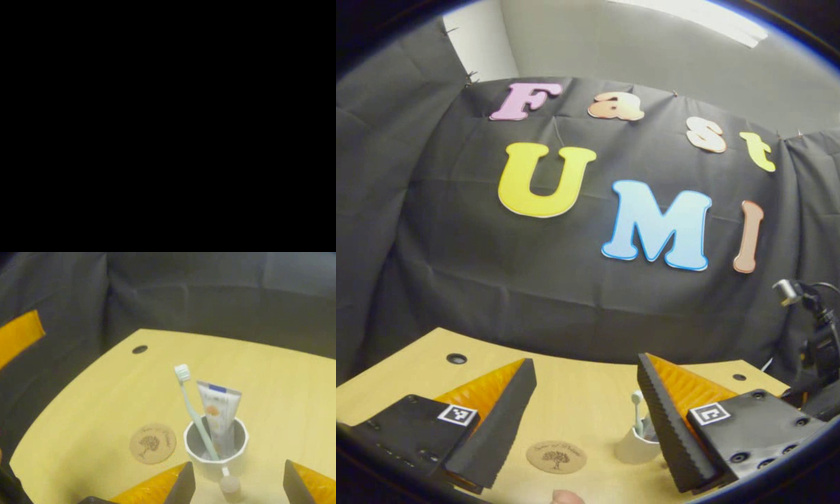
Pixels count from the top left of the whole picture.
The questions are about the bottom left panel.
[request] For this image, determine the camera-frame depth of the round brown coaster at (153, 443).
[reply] 0.319 m.
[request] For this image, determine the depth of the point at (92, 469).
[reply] 0.304 m.
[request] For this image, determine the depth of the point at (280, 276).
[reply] 0.424 m.
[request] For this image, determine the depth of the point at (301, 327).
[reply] 0.467 m.
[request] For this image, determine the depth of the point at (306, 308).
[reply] 0.423 m.
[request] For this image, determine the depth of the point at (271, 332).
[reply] 0.552 m.
